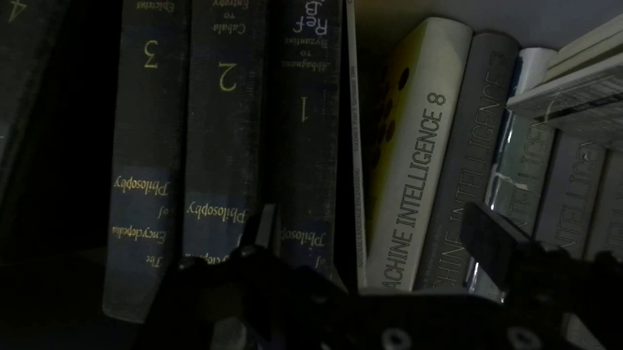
Find the depth of point [201, 249]. From the lens, point [201, 249] is about 7.4 inches away.
Find the depth of the grey book at pixel [470, 146]. From the lens, the grey book at pixel [470, 146] is about 10.3 inches away.
Find the depth of point [620, 33]. From the lens, point [620, 33] is about 7.9 inches away.
Find the depth of point [603, 101]. From the lens, point [603, 101] is about 8.0 inches away.
